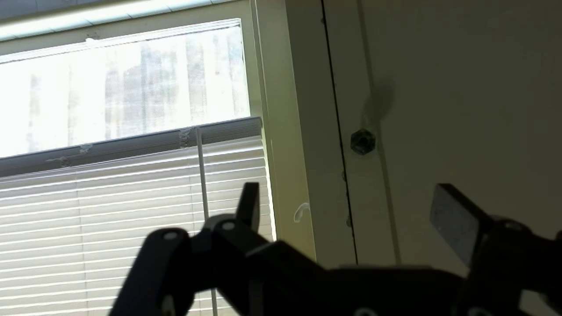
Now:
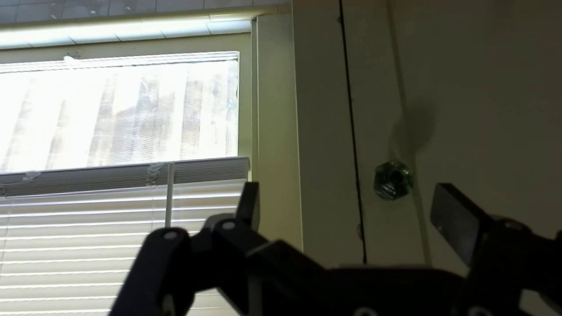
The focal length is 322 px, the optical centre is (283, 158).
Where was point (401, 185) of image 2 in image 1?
[367, 145]
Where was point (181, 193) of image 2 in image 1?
[210, 151]
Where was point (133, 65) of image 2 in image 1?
[147, 39]
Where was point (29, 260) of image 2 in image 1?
[100, 213]
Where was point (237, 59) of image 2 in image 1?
[239, 26]
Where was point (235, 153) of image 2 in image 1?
[248, 113]
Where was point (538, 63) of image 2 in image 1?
[472, 42]
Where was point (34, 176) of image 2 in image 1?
[88, 148]
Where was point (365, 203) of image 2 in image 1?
[346, 157]
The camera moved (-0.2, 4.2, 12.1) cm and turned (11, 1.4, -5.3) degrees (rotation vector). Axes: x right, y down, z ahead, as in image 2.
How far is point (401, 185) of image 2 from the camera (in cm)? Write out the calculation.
Match in image 1: (367, 145)
Lens distortion: small
With the camera's turn undone = (367, 145) rotated by (-11, -1.4, 5.3) degrees = (358, 215)
Shift in x = 358 - 401 = -43 px
Pixels from centre = 358 - 283 = 75 px
Depth = (focal length * move right - pixels from centre * move ahead) / shift = (322 * (-0.2) - 75 * 12.1) / (-43) = (-64.4 - 907.5) / (-43) = -971.9 / (-43) = 22.6 cm
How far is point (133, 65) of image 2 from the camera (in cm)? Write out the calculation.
Match in image 1: (147, 39)
Lens distortion: small
With the camera's turn undone = (147, 39) rotated by (-11, -1.4, 5.3) degrees = (154, 93)
Shift in y = 93 - 65 = 28 px
Pixels from centre = 93 - 158 = -65 px
Depth = (focal length * move down - pixels from centre * move ahead) / shift = (322 * 4.2 - (-65) * 12.1) / 28 = (1352.4 - (-786.5)) / 28 = 2138.9 / 28 = 76.4 cm
